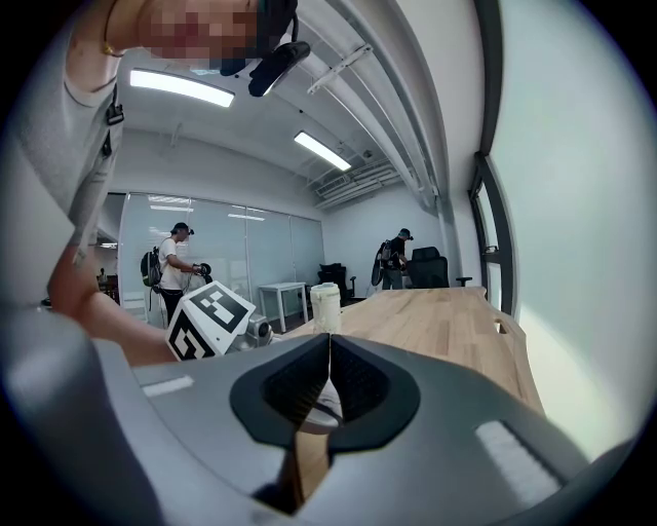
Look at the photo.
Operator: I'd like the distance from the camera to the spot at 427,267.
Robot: 171 centimeters
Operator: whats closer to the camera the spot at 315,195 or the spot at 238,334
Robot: The spot at 238,334
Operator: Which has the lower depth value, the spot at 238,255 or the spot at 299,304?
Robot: The spot at 238,255
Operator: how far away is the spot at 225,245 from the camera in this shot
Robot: 250 centimeters
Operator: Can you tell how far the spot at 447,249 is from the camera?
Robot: 228 centimeters
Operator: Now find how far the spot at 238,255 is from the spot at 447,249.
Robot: 375 centimeters
